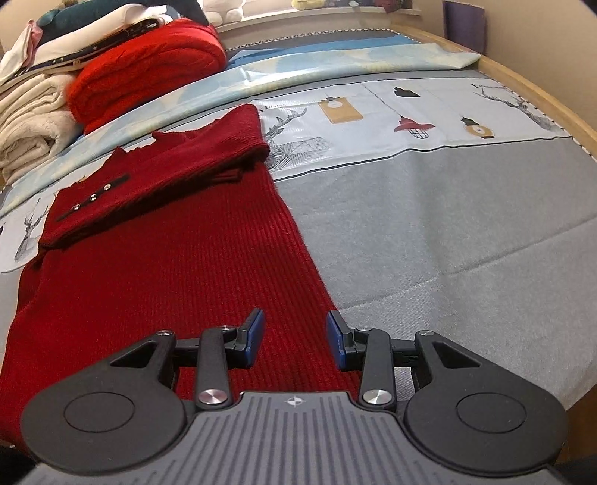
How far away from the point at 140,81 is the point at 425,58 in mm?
914

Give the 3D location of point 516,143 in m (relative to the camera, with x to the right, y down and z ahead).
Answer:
(0.395, -0.193, 0.355)

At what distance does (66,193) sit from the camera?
1.462 feet

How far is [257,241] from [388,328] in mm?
159

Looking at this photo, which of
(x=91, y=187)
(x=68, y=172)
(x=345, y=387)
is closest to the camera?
(x=345, y=387)

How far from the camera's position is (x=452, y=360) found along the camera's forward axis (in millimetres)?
73

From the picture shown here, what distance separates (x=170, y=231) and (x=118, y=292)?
0.338ft

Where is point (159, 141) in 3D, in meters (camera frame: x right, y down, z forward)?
(-0.283, -0.226, 0.500)

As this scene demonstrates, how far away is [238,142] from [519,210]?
0.397 metres

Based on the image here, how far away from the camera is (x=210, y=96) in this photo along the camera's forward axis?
24.75 inches

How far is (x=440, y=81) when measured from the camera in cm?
53.8

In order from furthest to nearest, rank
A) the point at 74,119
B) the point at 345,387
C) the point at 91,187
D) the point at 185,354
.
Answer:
the point at 74,119 > the point at 91,187 > the point at 345,387 > the point at 185,354

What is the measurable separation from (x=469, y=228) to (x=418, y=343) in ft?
0.814

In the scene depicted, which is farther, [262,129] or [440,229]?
[262,129]

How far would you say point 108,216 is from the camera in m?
0.352

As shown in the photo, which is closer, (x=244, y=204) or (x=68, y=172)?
(x=244, y=204)

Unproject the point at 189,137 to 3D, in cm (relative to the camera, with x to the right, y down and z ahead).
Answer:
(-20.4, -21.7, 47.9)

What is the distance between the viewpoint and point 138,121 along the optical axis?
666mm

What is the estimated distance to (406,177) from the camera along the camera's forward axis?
335 mm

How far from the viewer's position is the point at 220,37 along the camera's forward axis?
39.81 inches

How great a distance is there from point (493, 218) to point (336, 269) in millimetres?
205

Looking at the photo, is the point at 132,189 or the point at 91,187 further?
the point at 91,187

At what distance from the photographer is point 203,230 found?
1.058 ft
